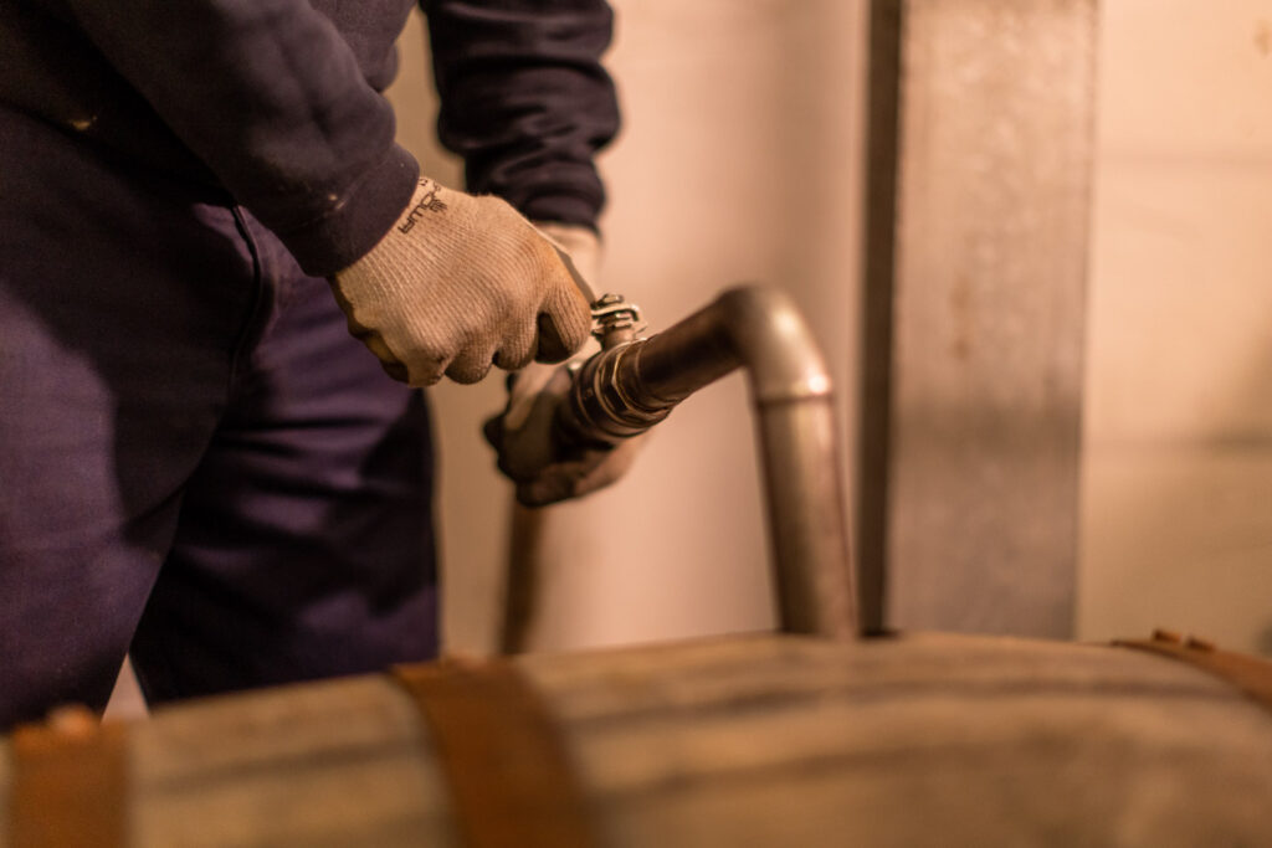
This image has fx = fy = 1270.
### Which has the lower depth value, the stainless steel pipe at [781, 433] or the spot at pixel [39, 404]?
stainless steel pipe at [781, 433]

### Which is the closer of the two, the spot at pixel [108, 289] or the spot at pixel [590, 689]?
spot at pixel [590, 689]

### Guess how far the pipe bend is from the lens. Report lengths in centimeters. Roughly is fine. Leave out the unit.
62

